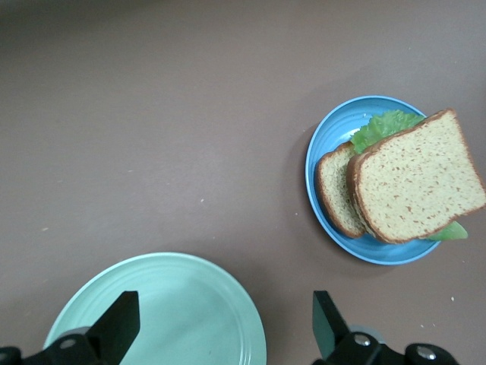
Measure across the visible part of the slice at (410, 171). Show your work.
True size ~ 10.9 cm
Endpoints: (393, 135), (438, 229)
Size in the image = sqrt((438 - 393)**2 + (229 - 135)**2) = 104 px
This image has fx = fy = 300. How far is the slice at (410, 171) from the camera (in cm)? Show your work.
Distance from the camera = focal length * true size / size in the image = 300 * 10.9 / 104 = 31.4 cm
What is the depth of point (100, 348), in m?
0.113
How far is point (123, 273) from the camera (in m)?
0.277
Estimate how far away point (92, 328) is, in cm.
11.6
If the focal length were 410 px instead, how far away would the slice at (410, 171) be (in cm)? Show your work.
Distance from the camera = focal length * true size / size in the image = 410 * 10.9 / 104 = 43.0 cm
